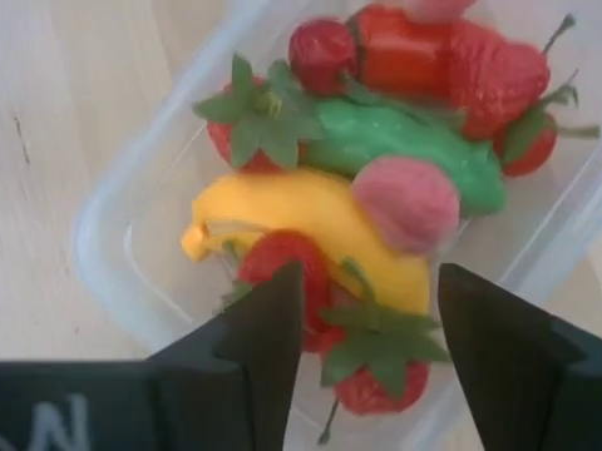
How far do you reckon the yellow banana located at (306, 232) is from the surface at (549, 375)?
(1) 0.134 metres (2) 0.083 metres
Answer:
(2)
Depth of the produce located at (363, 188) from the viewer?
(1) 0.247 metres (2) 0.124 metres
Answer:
(2)
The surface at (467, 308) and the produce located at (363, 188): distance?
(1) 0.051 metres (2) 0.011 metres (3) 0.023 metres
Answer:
(1)
